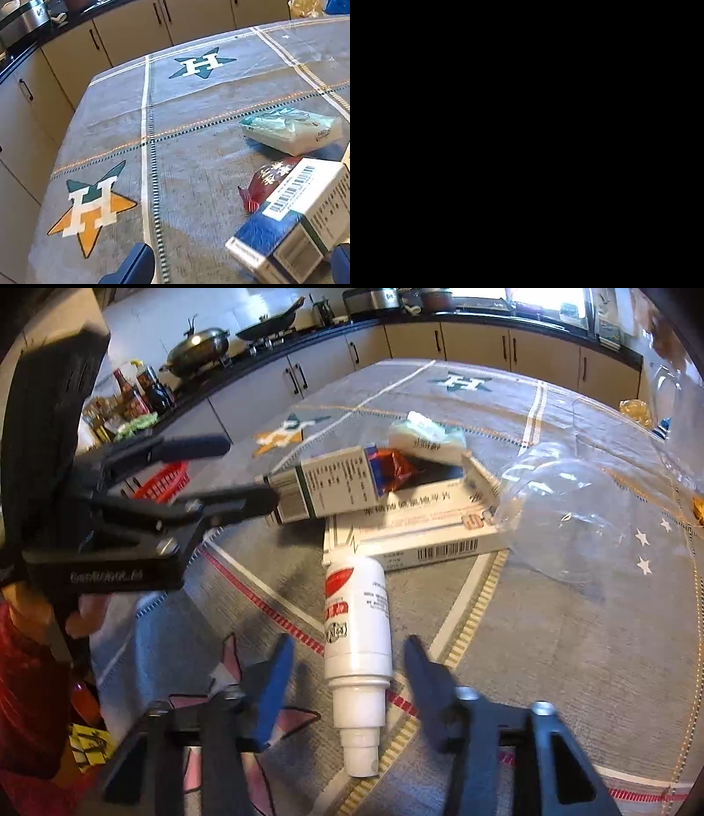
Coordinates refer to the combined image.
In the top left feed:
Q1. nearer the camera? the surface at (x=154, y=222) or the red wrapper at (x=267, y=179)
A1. the red wrapper at (x=267, y=179)

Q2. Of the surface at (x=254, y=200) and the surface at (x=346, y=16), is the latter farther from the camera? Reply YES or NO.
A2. YES

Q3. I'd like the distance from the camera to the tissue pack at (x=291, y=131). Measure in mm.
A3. 181 millimeters

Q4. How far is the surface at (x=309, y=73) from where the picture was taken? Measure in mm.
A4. 308 millimeters

